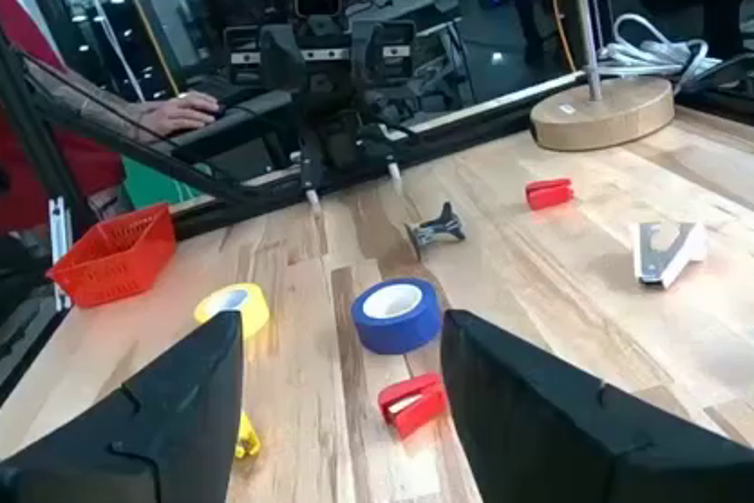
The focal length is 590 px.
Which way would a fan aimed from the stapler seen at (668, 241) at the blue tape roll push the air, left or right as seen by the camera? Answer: Left.
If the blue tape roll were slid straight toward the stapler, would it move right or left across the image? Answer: Right.
